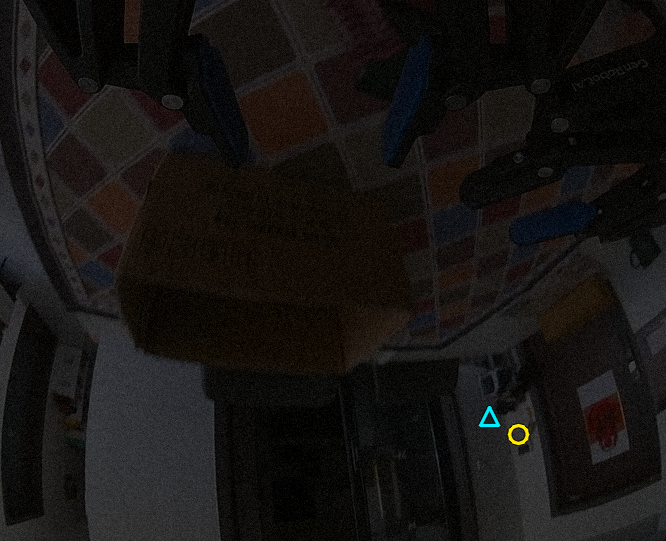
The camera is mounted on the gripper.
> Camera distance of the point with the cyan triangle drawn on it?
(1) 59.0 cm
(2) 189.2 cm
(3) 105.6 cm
2
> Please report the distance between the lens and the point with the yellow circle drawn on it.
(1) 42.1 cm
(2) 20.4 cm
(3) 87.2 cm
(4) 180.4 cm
4
